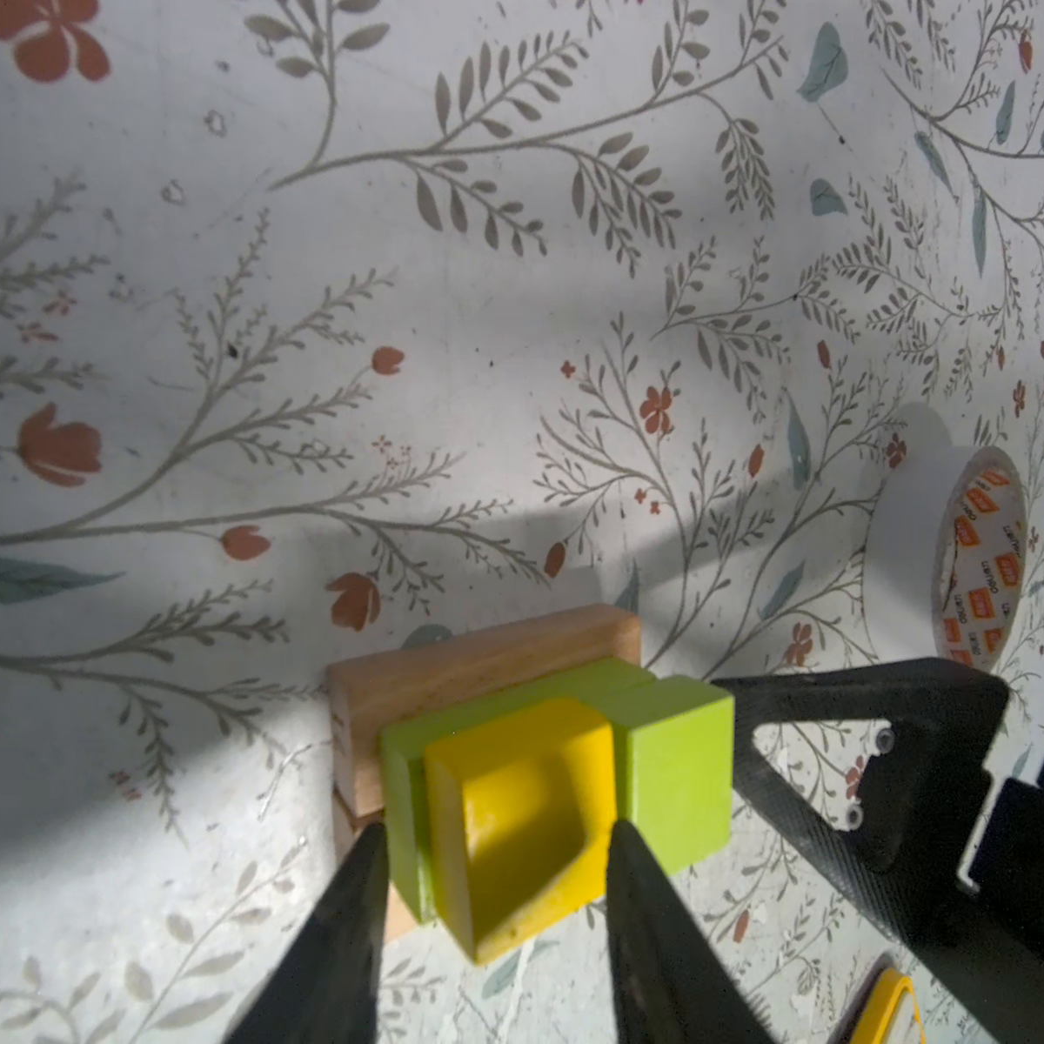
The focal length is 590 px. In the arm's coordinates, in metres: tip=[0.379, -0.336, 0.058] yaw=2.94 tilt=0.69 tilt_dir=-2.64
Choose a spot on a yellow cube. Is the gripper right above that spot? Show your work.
Yellow cube: pixel (519, 814)
Where the gripper would land: (491, 862)
Error right in the picture ≈ 0.004 m
Error up in the picture ≈ 0.007 m
Picture right, in the arm's axes = (cos(yaw), sin(yaw)) = (cos(2.94), sin(2.94)) = (-0.980, 0.200)
Picture up, in the arm's axes = (-sin(yaw), cos(yaw)) = (-0.200, -0.980)
Move = error right · picture right + error up · picture up = 0.004 · (-0.980, 0.200) + 0.007 · (-0.200, -0.980) = (-0.005, -0.006) m
New position = tip + move = (0.379, -0.336) + (-0.005, -0.006) = (0.374, -0.342) m
Distance to move = √((-0.005)² + (-0.006)²) = 0.008 m
Lined up (within 0.02 m)? 0.008 < 0.02, so yes
